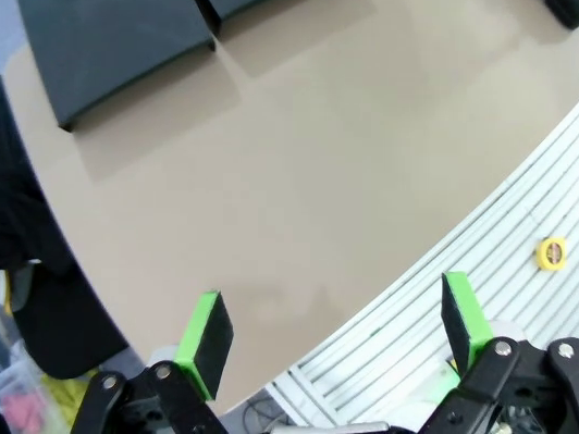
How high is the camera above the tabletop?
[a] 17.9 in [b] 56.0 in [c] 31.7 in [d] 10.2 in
a
